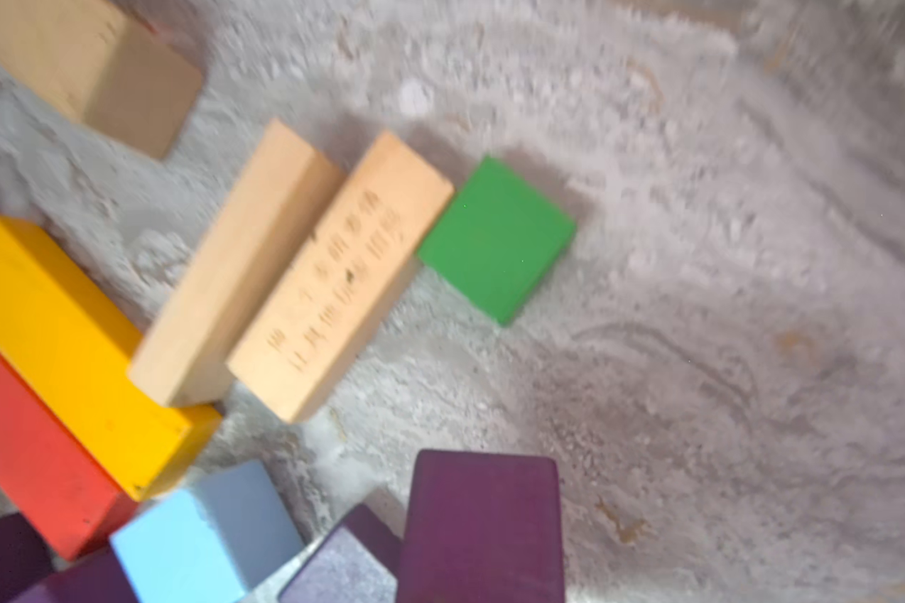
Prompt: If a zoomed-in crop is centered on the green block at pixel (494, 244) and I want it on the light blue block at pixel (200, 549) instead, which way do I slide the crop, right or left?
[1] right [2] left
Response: 2

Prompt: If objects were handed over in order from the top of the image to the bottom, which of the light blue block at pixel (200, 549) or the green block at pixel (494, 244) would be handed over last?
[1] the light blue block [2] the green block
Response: 1

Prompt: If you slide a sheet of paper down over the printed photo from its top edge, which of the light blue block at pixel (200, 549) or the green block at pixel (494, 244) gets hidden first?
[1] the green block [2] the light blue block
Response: 1

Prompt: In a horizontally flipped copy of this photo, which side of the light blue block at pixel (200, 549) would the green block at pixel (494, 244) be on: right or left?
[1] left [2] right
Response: 1

